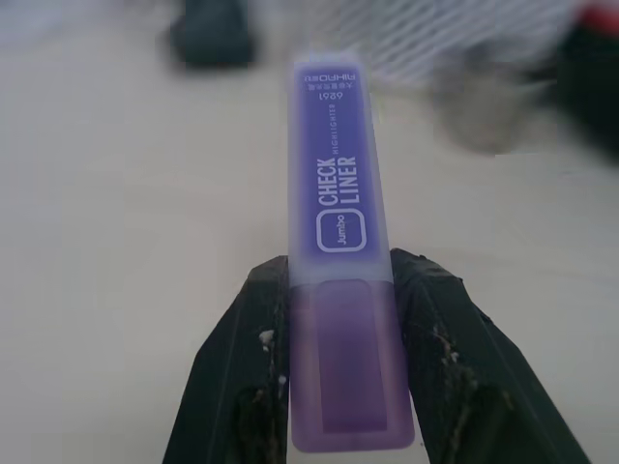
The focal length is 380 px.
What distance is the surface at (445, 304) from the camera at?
Approx. 0.069 meters
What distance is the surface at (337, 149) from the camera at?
Approx. 0.103 meters
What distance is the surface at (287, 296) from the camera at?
Approx. 0.084 meters
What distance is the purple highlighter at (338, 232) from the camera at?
Approx. 0.091 meters
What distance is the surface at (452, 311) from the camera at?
Approx. 0.067 meters
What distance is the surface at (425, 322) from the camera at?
Approx. 0.069 meters
